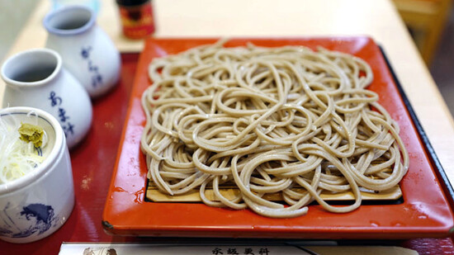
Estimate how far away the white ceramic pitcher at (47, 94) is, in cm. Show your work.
Edges: (2, 64), (92, 121)
Physical span ~ 7.9 cm
Span in pixels = sqrt((92 - 2)**2 + (121 - 64)**2) = 107 px
Focal length ~ 420 px
Depth = focal length * physical span / span in pixels = 420 * 7.9 / 107 = 31.0 cm
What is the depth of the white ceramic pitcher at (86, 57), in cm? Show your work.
Edges: (52, 10), (117, 83)
Physical span ~ 8.3 cm
Span in pixels = sqrt((117 - 52)**2 + (83 - 10)**2) = 98 px
Depth = focal length * physical span / span in pixels = 420 * 8.3 / 98 = 35.6 cm
